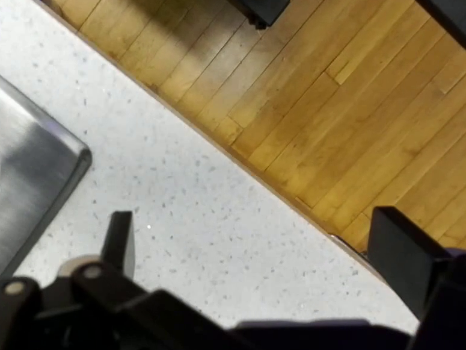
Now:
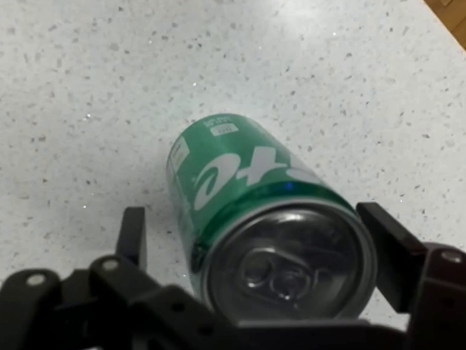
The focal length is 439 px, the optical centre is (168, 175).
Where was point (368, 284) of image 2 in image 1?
out of view
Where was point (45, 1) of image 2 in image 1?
hidden
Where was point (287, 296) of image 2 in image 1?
out of view
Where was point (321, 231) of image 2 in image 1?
out of view
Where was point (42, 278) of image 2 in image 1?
on the gripper
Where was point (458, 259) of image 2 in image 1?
on the gripper
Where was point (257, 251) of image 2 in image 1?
out of view
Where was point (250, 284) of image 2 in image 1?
out of view
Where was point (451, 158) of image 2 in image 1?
out of view
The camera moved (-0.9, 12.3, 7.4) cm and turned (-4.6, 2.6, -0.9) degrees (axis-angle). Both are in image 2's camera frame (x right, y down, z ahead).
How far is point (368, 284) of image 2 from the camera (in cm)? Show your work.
Same point in image 1: out of view, so can't triangulate
Estimated depth ~ 14.1 cm
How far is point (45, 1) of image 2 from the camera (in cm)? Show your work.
Same point in image 1: hidden, so can't triangulate
Estimated depth ~ 19.3 cm
